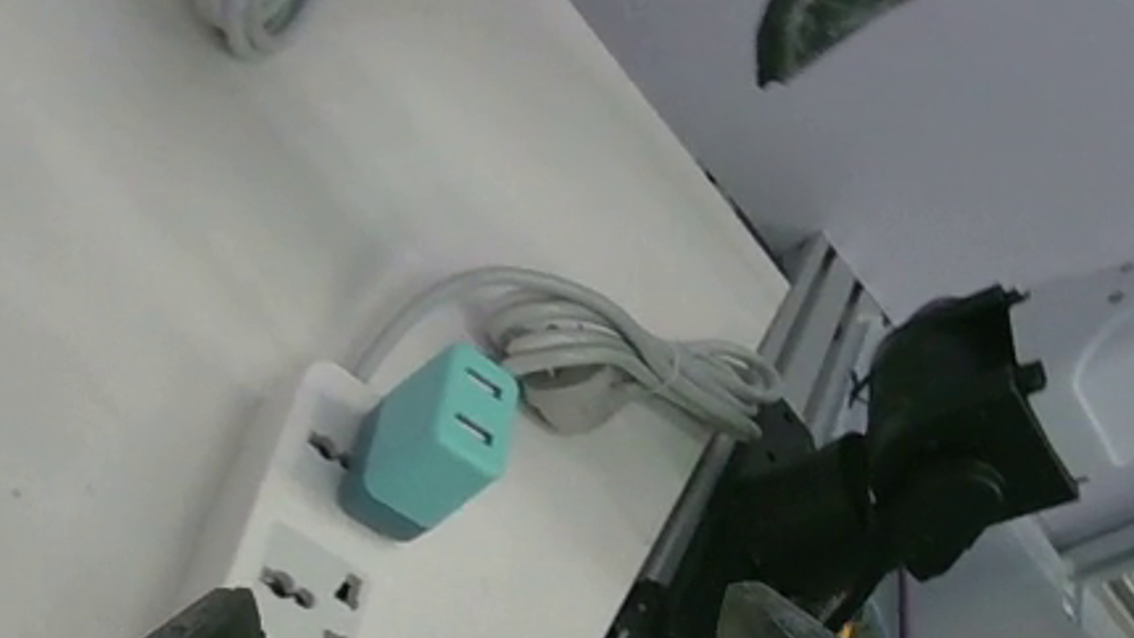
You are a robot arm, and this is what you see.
1. Which vertical direction in the frame gets the white power strip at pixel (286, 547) over to the teal plug?
[A] down
[B] up
[B] up
2. Give the horizontal direction the white power strip has to move in to be centred in the image.
[A] left
[B] right
[B] right
3. Is the teal plug narrow enough to fit in the gripper, which opens to 8 cm?
[A] Yes
[B] No
[A] Yes
